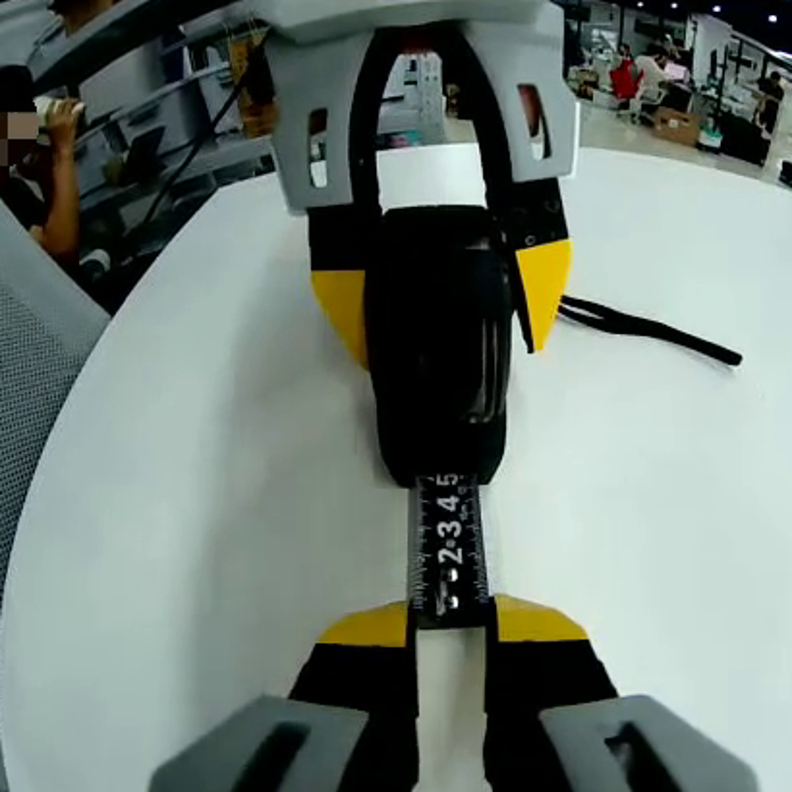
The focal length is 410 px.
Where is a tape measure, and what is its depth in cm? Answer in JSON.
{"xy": [447, 578], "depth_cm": 12.0}
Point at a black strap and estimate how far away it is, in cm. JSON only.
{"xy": [597, 317], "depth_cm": 21.1}
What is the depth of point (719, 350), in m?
0.185
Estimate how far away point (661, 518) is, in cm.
14.1
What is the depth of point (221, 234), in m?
0.313
